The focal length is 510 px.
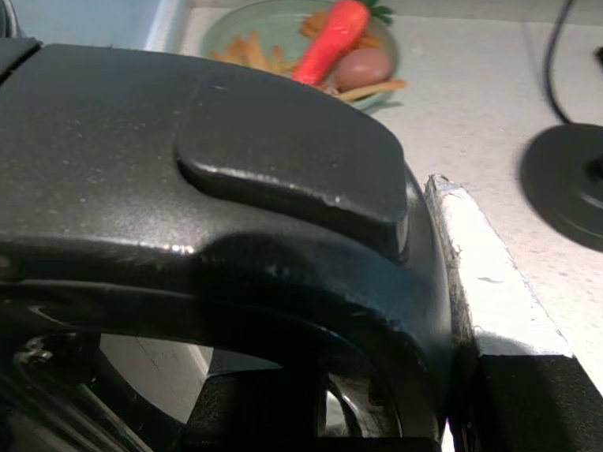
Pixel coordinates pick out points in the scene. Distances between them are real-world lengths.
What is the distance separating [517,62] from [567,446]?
55.9 cm

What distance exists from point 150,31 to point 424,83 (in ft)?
0.890

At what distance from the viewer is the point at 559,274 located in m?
0.380

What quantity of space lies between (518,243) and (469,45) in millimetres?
273

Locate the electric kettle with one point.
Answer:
[178, 167]

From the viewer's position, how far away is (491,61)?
0.545 m

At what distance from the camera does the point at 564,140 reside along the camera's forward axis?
447 mm

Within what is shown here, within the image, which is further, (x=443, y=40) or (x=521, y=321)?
(x=443, y=40)

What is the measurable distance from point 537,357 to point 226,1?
23.17 inches

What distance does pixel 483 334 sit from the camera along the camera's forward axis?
0.273 ft

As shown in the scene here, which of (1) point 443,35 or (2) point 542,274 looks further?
(1) point 443,35

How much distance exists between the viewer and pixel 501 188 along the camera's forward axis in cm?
43.4

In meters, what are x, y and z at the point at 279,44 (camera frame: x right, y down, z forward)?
(-0.023, -0.190, 0.538)

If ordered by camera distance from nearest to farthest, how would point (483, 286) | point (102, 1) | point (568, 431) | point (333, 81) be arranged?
point (568, 431) < point (483, 286) < point (102, 1) < point (333, 81)

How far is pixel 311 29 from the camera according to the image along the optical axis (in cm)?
55.6

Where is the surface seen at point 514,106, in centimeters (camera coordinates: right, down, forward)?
(21.4, -12.0, 50.2)

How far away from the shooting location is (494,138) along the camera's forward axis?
47.3 centimetres

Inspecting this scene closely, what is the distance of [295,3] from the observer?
0.572m
